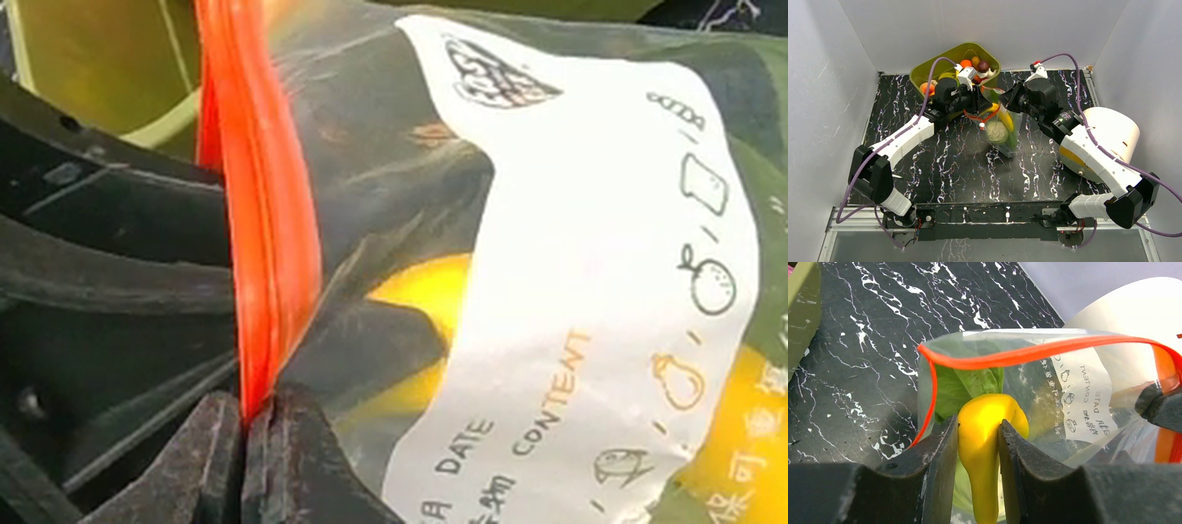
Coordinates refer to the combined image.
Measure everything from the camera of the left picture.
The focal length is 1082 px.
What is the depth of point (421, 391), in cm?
16.0
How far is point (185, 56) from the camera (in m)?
0.560
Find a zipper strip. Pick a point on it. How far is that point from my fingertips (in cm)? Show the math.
Where the fingertips would meet: pixel (249, 413), depth ~ 14.9 cm
Zipper strip: pixel (257, 204), depth ~ 15.4 cm
Forward = object depth - fingertip depth = 15.4 - 14.9 = 0.5 cm
Right of the fingertips ~ 0.1 cm
Down from the fingertips ~ -2.9 cm
Total distance = sqrt(forward**2 + right**2 + down**2) = sqrt(0.5**2 + 0.1**2 + (-2.9)**2) = 2.9 cm
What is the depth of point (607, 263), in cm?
17.5
